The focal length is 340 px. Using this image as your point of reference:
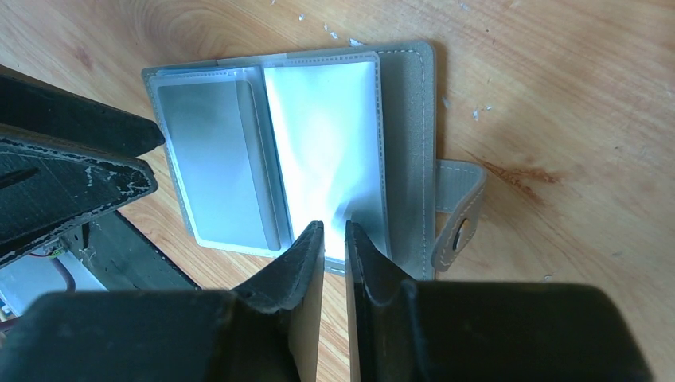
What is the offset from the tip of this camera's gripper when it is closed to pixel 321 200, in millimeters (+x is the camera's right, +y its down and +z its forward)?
(0, -13, 4)

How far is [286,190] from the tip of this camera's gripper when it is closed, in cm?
2.7

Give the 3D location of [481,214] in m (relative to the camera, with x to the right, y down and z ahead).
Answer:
(0.055, 0.009, 0.126)

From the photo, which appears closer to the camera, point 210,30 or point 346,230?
point 346,230

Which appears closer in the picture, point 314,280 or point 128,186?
point 314,280

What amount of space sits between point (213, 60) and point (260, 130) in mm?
45

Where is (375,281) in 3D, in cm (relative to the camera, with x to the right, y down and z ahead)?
(1.0, 2.2, 8.1)

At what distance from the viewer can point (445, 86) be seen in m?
0.116

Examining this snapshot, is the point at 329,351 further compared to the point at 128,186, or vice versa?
the point at 329,351

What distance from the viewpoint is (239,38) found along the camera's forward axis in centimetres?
15.2

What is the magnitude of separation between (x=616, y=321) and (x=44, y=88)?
0.196 metres

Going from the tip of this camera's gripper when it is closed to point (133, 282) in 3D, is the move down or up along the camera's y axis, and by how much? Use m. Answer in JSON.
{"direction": "down", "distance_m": 0.066}

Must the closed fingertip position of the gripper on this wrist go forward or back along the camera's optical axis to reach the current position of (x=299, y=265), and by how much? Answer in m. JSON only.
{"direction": "back", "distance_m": 0.056}

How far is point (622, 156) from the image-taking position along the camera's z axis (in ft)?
0.323

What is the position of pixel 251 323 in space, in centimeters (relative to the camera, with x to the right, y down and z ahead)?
(-1.0, 1.6, 4.2)

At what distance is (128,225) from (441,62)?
27.3 centimetres

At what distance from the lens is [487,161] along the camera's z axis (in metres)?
0.118

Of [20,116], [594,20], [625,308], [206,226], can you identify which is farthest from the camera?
[206,226]

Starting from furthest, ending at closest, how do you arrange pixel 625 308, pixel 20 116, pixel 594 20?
pixel 20 116 > pixel 625 308 > pixel 594 20

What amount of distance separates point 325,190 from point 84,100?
11.6 cm

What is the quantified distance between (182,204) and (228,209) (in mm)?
48

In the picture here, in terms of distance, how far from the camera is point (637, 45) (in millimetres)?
88

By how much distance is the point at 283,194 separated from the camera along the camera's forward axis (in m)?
0.165

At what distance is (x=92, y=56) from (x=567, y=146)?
0.853 feet

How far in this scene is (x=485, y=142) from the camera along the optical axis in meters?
0.116

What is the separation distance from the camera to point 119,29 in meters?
0.191

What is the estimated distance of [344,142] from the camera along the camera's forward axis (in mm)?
135
